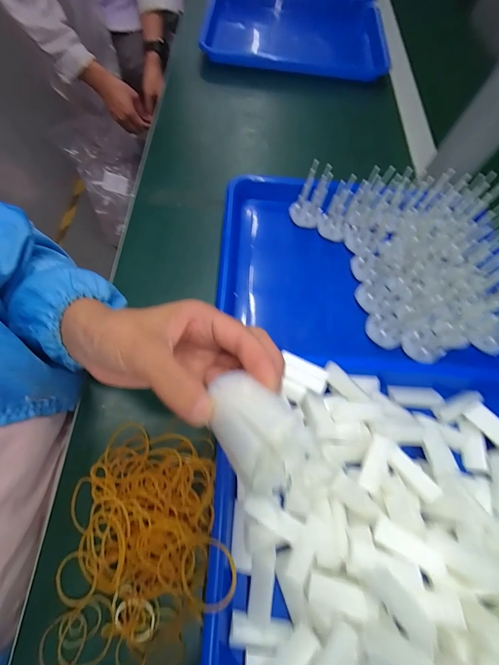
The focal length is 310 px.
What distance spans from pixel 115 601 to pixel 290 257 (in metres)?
0.382

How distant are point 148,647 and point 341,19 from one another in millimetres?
1018

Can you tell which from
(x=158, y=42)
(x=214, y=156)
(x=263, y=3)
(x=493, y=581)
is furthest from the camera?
(x=158, y=42)

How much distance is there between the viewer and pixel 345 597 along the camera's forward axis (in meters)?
0.234

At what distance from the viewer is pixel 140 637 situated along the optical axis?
0.799 feet

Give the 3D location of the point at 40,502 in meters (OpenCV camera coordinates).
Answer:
(-0.168, 0.134, 0.249)

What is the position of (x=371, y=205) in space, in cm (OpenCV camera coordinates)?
(14.7, -15.6, 38.3)

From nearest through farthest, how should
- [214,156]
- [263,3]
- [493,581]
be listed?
[493,581]
[214,156]
[263,3]

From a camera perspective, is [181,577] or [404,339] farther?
[404,339]

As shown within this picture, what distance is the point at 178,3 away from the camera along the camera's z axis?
819 millimetres

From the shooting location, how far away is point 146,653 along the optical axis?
0.242 m

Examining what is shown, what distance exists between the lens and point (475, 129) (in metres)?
0.388

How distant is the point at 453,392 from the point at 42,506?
399 millimetres

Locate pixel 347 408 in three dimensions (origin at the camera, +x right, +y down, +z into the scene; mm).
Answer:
(86, 66, 291)

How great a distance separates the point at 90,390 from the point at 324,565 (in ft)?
0.820

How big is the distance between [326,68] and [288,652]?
74.9cm

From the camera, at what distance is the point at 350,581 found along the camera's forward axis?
23.9 cm

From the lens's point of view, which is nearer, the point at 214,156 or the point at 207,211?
the point at 207,211

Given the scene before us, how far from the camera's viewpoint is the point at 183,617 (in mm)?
251

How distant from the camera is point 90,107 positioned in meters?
0.893

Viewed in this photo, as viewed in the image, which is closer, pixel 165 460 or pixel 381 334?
pixel 165 460

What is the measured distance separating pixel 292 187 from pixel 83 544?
433mm

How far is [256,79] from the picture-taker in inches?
21.30
